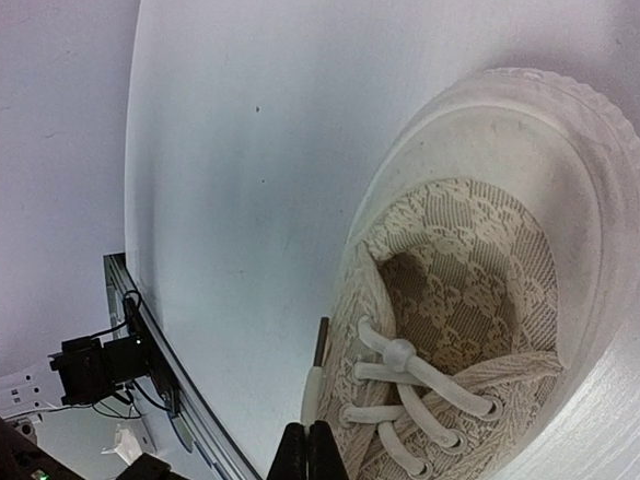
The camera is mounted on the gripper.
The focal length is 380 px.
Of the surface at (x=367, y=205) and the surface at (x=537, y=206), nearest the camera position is the surface at (x=537, y=206).
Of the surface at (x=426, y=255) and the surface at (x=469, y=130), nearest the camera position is the surface at (x=469, y=130).
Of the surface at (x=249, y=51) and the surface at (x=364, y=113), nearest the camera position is the surface at (x=364, y=113).
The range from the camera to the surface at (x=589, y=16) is 3.4 in.
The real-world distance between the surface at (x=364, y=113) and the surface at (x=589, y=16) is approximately 4.2 in.
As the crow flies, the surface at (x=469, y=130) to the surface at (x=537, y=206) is 0.9 in.
